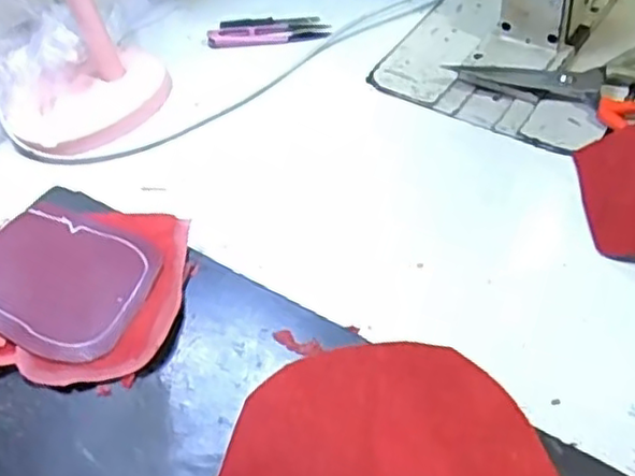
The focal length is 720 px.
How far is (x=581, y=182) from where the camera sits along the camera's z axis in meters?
0.45

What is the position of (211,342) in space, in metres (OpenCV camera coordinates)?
(-0.056, 0.055, 0.386)

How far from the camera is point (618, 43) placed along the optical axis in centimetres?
53.5

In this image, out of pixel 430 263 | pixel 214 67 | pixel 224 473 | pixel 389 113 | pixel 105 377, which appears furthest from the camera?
pixel 214 67

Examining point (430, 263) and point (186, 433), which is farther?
point (430, 263)

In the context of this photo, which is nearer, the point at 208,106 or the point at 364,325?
the point at 364,325

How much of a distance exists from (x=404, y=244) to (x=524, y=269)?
0.237 feet

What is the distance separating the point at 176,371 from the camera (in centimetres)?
37.7

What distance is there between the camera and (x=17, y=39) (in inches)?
22.45

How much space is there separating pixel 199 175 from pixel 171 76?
4.50 inches

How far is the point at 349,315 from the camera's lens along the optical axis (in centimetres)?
41.3

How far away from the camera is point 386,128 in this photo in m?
0.52

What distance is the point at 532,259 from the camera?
1.403 feet

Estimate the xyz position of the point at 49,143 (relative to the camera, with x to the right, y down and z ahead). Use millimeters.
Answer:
(-199, -70, 533)

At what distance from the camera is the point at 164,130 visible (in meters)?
0.55

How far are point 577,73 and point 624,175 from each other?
111 mm

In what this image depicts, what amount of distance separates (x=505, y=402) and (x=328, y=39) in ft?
1.19

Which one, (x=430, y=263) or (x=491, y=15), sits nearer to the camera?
(x=430, y=263)

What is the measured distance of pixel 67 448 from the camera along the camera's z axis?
361 mm

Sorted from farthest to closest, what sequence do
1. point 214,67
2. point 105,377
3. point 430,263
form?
1. point 214,67
2. point 430,263
3. point 105,377

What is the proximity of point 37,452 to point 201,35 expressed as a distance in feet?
1.22

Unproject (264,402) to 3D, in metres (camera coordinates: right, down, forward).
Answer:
(-0.026, 0.080, 0.358)

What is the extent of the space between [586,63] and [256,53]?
0.849ft
